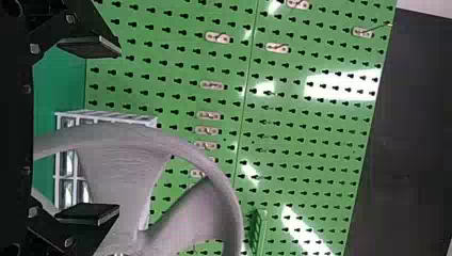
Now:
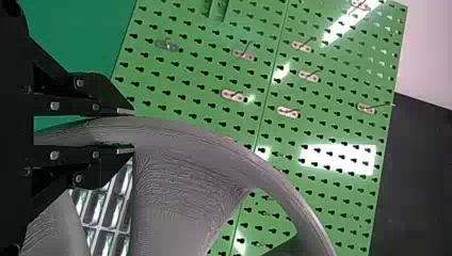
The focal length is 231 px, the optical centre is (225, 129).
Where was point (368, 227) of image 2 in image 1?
[361, 151]
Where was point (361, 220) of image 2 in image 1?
[355, 146]
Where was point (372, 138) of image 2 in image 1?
[368, 64]
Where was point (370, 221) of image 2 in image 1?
[363, 146]
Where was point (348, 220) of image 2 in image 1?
[341, 147]
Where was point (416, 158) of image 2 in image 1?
[415, 79]
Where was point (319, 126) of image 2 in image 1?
[311, 58]
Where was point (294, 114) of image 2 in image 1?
[284, 49]
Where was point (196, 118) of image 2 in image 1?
[183, 67]
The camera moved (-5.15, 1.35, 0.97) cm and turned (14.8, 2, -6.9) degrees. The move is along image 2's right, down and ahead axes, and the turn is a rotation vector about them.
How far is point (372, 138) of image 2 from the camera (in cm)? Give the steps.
Same point in image 1: (368, 64)
Lens distortion: small
With the camera's turn undone = (368, 64) rotated by (-14.8, -2, 6.9) degrees = (356, 142)
Disparity in x = 356 − 372 = -16 px
Pixels from centre = 356 − 225 = 131 px
Depth = (focal length × move right − pixels from centre × move ahead) / disparity = (231 × (-5.15) − 131 × 0.97) / (-16) = (-1189.65 − 127.07) / (-16) = -1316.72 / (-16) = 82.3 cm
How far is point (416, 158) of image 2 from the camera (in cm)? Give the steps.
Same point in image 1: (415, 79)
Lens distortion: small
With the camera's turn undone = (415, 79) rotated by (-14.8, -2, 6.9) degrees = (401, 162)
Disparity in x = 401 − 416 = -15 px
Pixels from centre = 401 − 225 = 176 px
Depth = (focal length × move right − pixels from centre × move ahead) / disparity = (231 × (-5.15) − 176 × 0.97) / (-15) = (-1189.65 − 170.72) / (-15) = -1360.37 / (-15) = 90.7 cm
